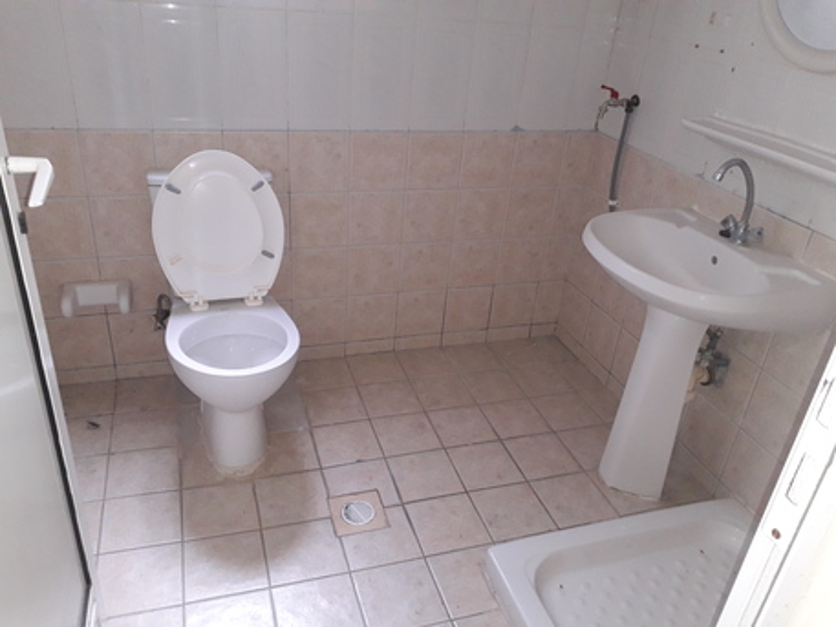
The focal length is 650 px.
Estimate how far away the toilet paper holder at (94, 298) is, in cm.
208.0
